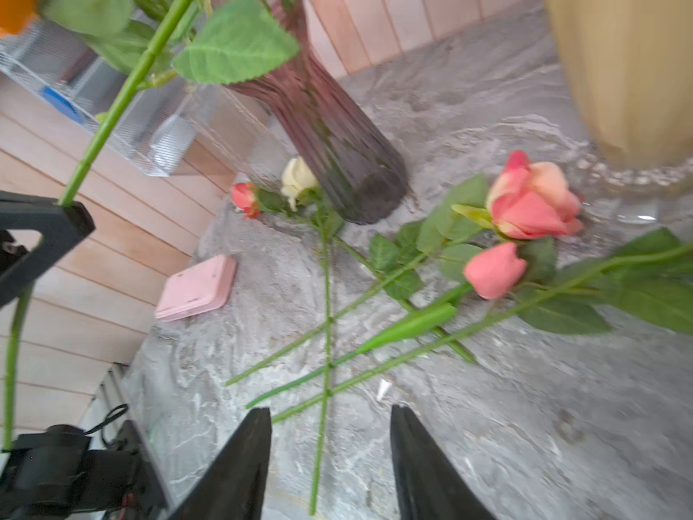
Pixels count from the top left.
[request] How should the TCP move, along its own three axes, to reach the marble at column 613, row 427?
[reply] Right: 6.8 inches, then down: 3.1 inches, then forward: 2.2 inches.
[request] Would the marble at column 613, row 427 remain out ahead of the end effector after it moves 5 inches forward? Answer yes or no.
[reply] No.
